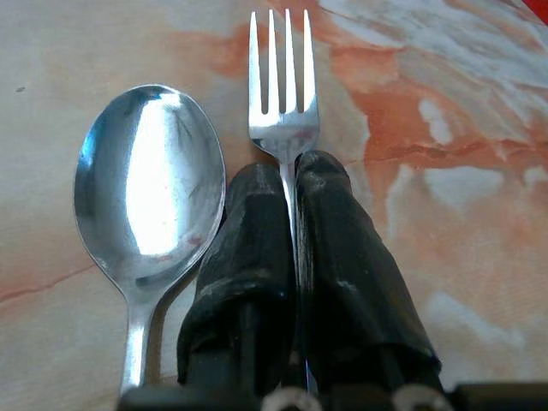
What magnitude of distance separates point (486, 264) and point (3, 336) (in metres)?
0.14

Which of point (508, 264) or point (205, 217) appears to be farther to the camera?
point (508, 264)

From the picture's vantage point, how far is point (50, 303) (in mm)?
87

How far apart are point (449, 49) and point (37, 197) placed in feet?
0.67

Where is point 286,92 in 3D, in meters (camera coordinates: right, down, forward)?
(0.005, -0.044, 0.139)

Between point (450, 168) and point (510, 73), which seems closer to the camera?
point (450, 168)

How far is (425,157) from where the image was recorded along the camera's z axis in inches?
5.52

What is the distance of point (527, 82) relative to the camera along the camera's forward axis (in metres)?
0.18

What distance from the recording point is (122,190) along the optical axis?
95 millimetres

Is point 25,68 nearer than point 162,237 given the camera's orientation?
No

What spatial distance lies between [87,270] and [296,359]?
0.06 metres

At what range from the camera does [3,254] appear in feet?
0.30

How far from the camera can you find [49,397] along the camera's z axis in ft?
0.25

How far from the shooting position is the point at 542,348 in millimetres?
106

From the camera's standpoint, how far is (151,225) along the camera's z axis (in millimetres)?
93

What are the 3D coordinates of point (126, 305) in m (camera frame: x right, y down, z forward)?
(-0.038, 0.027, 0.089)

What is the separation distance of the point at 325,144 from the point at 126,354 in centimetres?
9.4

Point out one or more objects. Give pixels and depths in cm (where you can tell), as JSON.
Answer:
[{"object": "mirror-bright steel spoon", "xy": [148, 184]}, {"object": "polished steel fork", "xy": [285, 132], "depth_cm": 12.8}]
